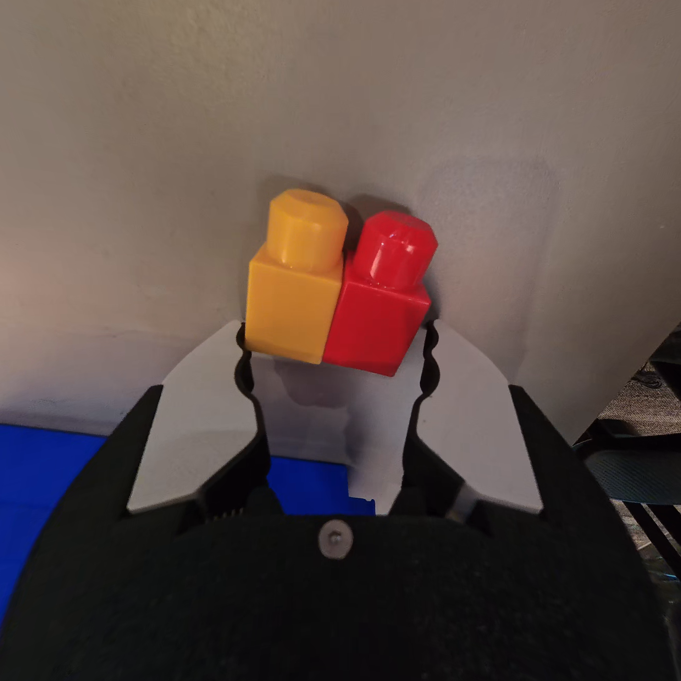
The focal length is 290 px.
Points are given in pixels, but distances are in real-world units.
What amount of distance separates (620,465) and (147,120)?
370mm

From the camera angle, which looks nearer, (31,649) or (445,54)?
(31,649)

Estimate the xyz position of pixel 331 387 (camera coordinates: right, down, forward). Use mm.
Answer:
(-5, 28, 171)

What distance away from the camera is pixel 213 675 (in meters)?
0.036

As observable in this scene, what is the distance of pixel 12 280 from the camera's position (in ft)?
0.442

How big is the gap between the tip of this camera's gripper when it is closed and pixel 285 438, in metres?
0.107

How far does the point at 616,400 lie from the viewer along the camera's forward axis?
1202mm

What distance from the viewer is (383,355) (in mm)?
115

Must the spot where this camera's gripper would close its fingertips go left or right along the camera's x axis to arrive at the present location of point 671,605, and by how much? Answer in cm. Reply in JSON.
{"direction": "right", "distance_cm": 43.6}

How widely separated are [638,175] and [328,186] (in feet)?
0.360

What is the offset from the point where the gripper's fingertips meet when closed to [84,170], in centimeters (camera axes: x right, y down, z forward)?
(-9.4, -5.4, -3.7)

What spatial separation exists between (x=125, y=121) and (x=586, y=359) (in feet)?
0.741

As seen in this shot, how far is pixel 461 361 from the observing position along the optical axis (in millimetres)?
97

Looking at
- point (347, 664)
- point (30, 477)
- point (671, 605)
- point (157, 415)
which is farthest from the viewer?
point (671, 605)

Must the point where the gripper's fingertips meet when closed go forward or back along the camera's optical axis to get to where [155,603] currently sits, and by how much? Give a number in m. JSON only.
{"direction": "back", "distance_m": 0.101}

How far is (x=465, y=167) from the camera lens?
0.333ft

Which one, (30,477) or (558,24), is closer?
(558,24)

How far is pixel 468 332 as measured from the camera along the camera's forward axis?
14.4cm

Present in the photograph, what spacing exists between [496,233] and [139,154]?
13.7cm

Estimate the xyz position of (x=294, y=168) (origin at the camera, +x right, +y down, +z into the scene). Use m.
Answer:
(-0.017, -0.063, 0.104)

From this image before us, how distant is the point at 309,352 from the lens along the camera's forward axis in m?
0.115

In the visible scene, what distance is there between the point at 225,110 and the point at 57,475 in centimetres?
22.4

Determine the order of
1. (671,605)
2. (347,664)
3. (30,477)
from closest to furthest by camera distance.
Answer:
(347,664) < (30,477) < (671,605)

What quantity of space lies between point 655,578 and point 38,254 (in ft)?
14.013

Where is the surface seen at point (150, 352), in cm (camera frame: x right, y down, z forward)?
(-10.6, 0.7, 15.9)

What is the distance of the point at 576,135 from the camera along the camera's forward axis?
3.73 inches
